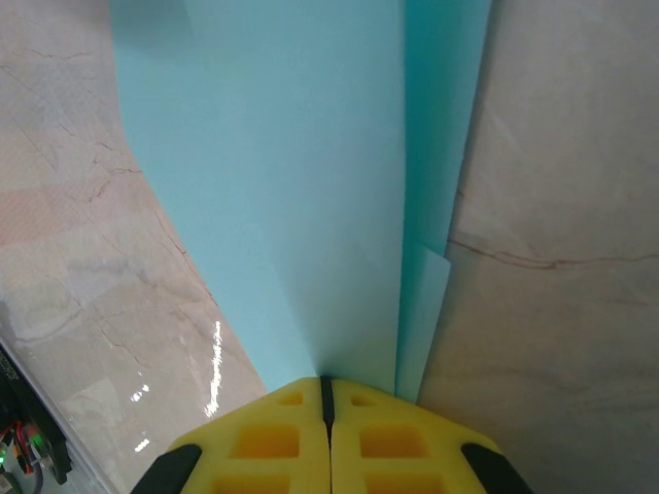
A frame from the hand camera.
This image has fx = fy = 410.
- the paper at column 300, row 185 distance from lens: 7.7 centimeters
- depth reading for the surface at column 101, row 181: 13.5 centimeters
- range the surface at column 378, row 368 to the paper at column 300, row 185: 3.9 centimeters
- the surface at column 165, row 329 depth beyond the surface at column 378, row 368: 6.0 centimeters
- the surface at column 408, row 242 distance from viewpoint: 6.7 centimeters
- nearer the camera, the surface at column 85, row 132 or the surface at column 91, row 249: The surface at column 85, row 132
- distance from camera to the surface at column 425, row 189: 6.3 centimeters
